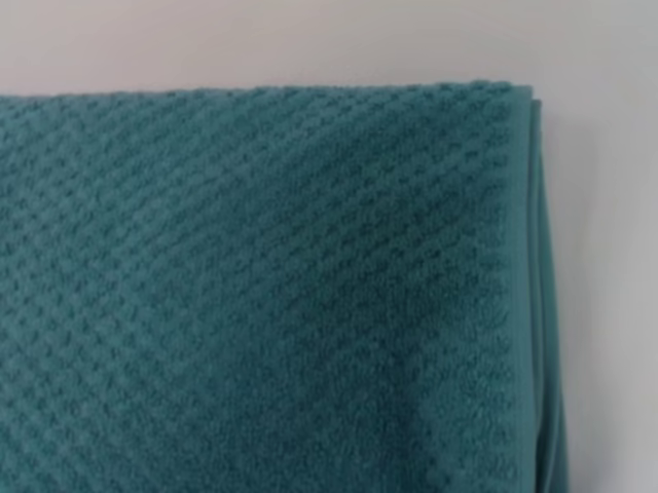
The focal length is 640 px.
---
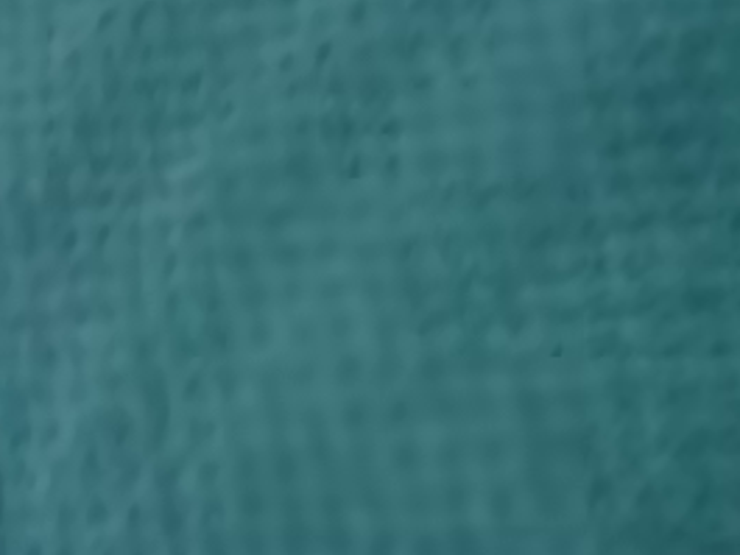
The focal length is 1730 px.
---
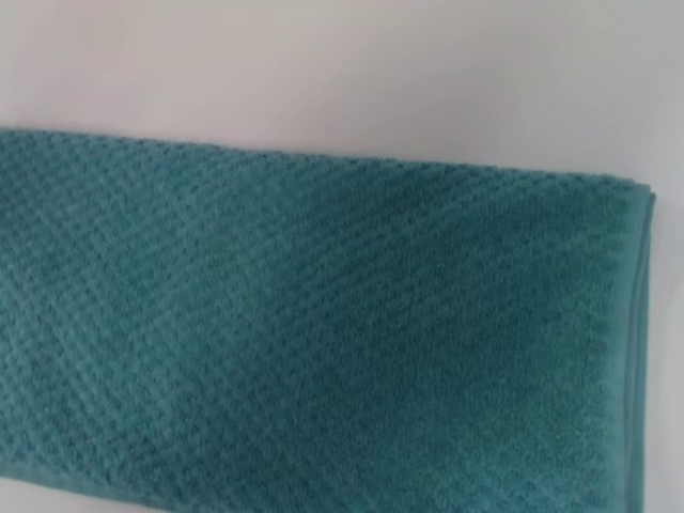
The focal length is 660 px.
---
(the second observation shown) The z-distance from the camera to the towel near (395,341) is 276 mm.
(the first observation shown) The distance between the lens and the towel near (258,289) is 207 mm.
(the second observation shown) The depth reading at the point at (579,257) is 269 mm.
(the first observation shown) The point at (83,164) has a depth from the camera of 224 mm.
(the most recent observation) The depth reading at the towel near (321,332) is 292 mm.
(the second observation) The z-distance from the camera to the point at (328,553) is 273 mm.
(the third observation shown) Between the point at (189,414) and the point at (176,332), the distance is 36 mm.
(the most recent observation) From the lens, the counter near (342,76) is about 314 mm away.
